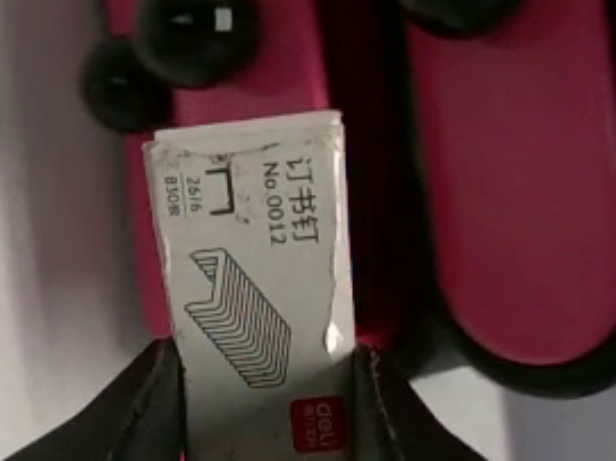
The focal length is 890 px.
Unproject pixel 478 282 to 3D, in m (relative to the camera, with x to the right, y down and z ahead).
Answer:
(0.042, 0.013, 0.221)

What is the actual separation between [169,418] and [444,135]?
0.388ft

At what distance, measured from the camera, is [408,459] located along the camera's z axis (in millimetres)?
95

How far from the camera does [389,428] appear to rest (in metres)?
0.106

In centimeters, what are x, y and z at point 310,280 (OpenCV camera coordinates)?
(0.0, 0.8, 13.6)

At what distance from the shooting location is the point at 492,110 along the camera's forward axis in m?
0.213

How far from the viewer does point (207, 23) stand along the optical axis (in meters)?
0.208

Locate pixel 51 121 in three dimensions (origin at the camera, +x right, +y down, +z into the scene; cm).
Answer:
(-8.4, -3.5, 29.1)

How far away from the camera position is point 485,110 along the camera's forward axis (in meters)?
0.215

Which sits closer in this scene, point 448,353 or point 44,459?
point 44,459

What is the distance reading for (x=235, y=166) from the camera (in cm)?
13.5

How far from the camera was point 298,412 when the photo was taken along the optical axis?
0.449 feet

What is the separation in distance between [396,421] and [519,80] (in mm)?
122

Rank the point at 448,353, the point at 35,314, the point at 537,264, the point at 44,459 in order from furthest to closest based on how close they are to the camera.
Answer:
the point at 35,314 → the point at 448,353 → the point at 537,264 → the point at 44,459

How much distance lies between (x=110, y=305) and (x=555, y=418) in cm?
27.3

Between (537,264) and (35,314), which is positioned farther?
(35,314)

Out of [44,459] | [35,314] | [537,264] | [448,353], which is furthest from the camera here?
[35,314]

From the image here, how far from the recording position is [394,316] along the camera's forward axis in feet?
0.738

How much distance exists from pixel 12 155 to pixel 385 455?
20.8 centimetres

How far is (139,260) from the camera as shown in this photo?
0.997ft

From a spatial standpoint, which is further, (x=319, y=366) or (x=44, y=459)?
(x=319, y=366)

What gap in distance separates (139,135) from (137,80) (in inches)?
1.35

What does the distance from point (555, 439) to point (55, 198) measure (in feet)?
1.007
